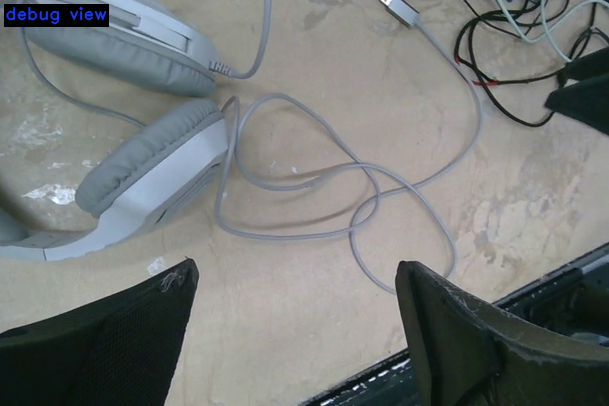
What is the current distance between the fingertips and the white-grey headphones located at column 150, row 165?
roughly 13 centimeters
